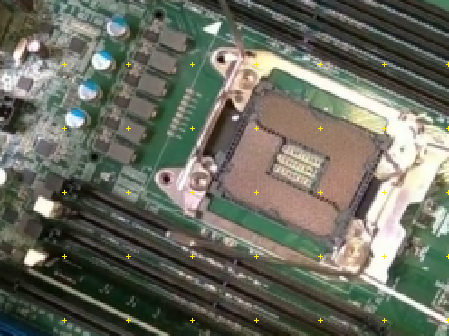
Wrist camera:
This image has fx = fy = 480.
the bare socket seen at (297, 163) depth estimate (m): 0.201
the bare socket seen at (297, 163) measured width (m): 0.086
